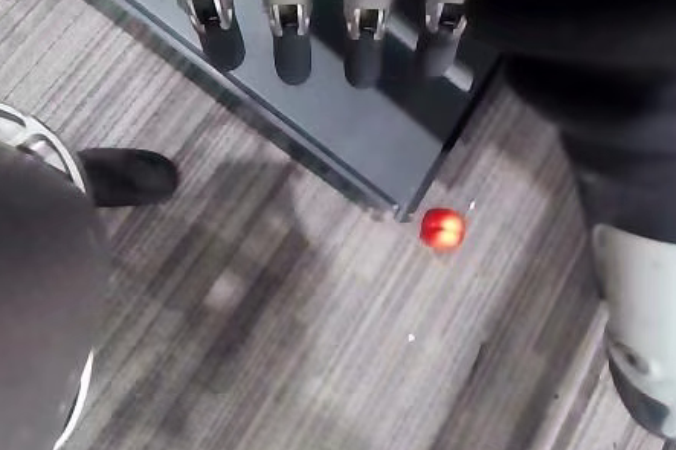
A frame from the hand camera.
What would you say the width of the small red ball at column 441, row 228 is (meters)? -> 0.061 meters
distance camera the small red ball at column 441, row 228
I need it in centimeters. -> 62.8 centimeters
